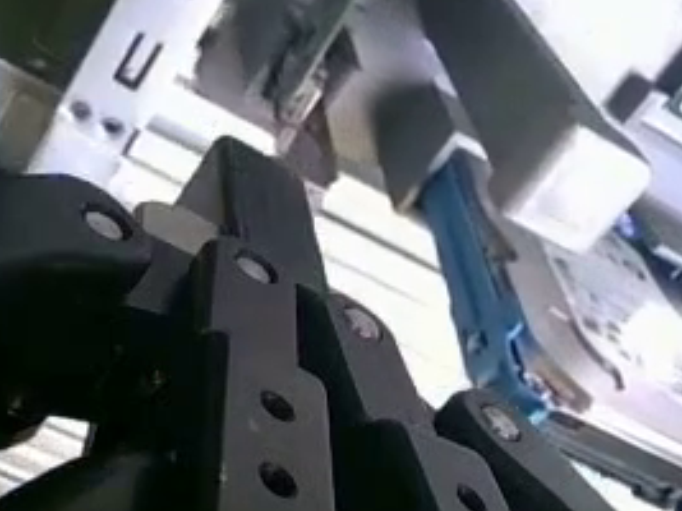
depth to pixel <65, 358> = 11.1 centimeters
less depth (pixel <180, 187> vs pixel <445, 376>) = Pixel <180, 187>
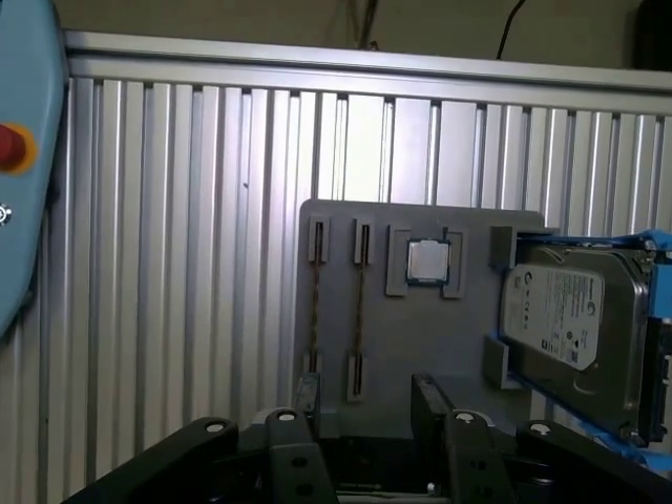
depth to pixel <397, 355> = 34.7 centimeters
less depth (pixel <120, 408> vs pixel <547, 377>) = Pixel <547, 377>
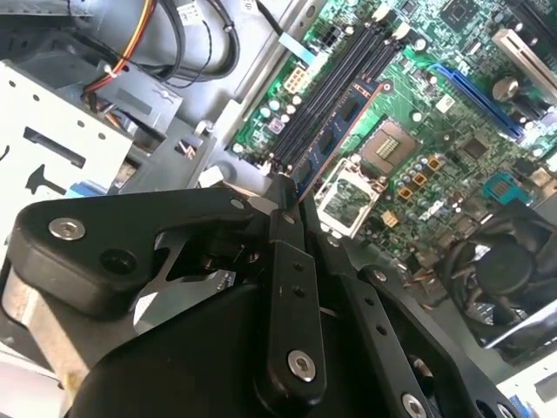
depth to pixel <382, 320> = 8.4 centimeters
less depth (pixel <277, 85> vs pixel <126, 158>) = Pixel <126, 158>
